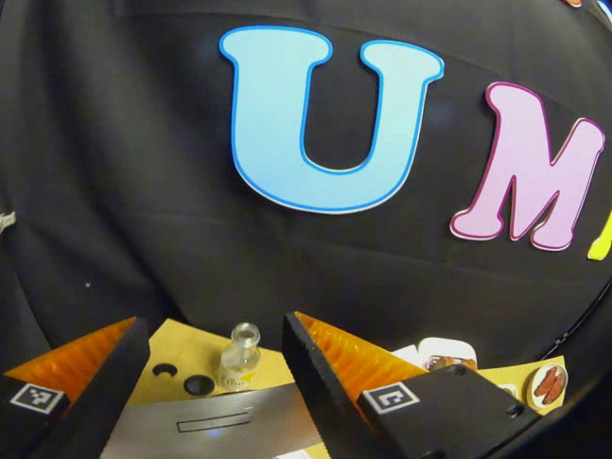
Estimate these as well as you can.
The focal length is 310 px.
farther from camera (the surface at (270, 293) vs the surface at (189, 118)):
the surface at (270, 293)
distance camera to the surface at (1, 192):
0.38 meters
the surface at (299, 291) camera range:
0.54 meters
the surface at (199, 212) depth from viewpoint:
0.48 meters
depth reading for the surface at (250, 352):
0.45 meters
d(the surface at (299, 291), the surface at (189, 118)):
0.39 meters
